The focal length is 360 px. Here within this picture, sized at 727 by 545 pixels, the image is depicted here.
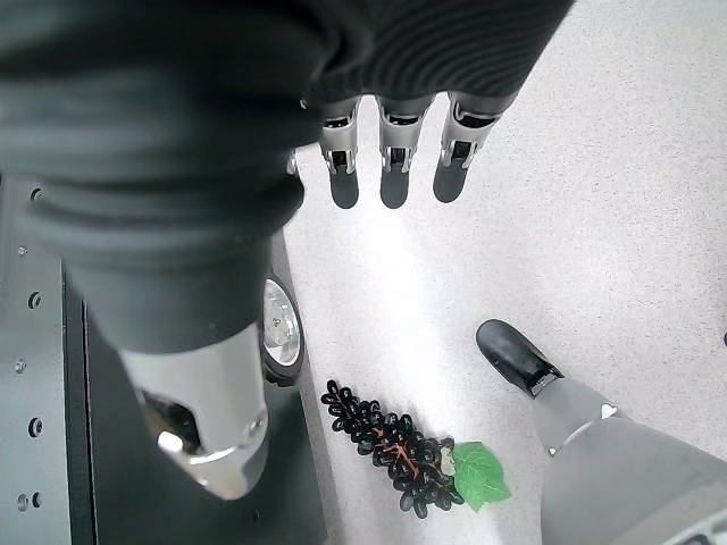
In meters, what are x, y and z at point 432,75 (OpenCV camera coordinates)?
(0.020, -0.050, 0.084)

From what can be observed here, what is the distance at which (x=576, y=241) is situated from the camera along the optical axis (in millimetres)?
602

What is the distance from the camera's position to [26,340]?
275 millimetres

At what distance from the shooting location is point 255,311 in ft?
0.234

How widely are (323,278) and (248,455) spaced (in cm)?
62.0

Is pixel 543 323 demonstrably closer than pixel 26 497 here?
No

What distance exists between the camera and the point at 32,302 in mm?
283

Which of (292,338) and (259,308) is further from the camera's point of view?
(292,338)

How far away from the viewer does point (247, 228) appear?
0.058 metres

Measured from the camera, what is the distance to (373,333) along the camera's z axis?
2.132 feet

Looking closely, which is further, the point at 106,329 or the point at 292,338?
the point at 292,338

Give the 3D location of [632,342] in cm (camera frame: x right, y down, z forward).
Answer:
(43.5, 7.8, 54.6)

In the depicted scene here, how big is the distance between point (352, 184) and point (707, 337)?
0.639m

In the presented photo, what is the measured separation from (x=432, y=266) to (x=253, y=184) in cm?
62.2

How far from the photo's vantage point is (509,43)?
0.250ft

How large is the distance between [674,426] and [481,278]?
1.103 ft

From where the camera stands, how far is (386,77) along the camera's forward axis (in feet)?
0.272

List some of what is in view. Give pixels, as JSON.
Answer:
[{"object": "black grapes", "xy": [398, 449]}]
